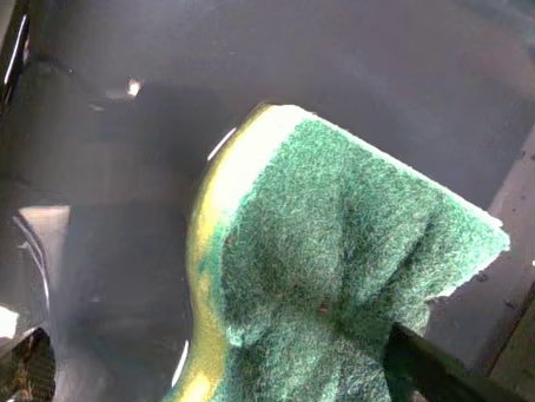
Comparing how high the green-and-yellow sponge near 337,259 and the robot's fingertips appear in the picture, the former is higher.
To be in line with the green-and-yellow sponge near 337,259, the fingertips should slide 27 mm to the right.
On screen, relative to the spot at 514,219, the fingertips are lower.
